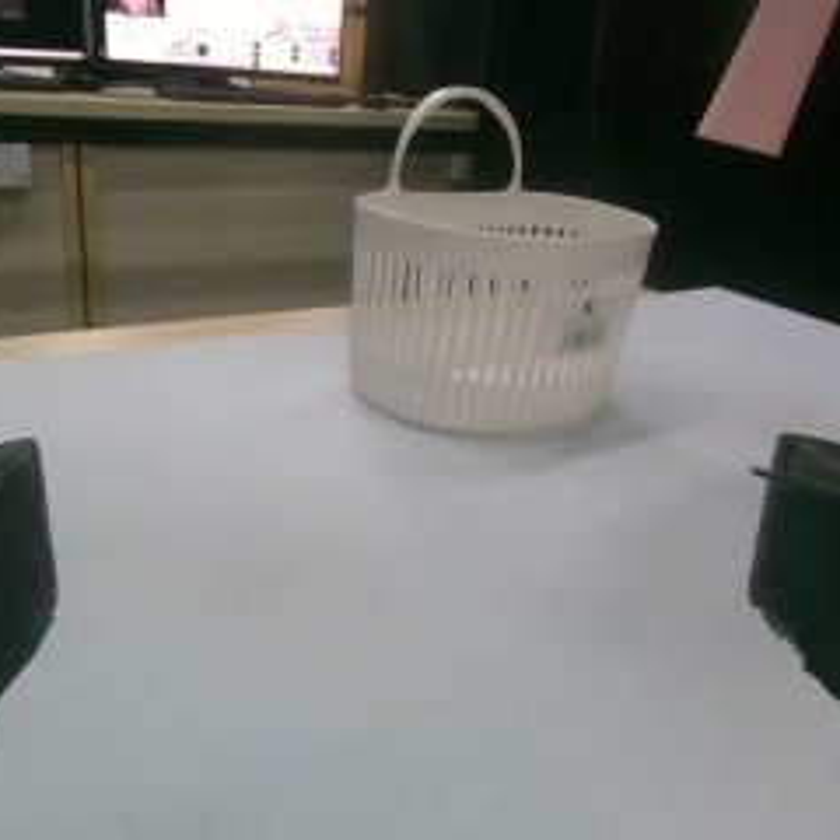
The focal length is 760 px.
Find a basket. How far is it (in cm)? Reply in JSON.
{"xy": [498, 306], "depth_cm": 34.0}
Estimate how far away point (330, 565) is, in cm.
27.2
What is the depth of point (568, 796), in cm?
19.2
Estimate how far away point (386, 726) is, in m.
0.21
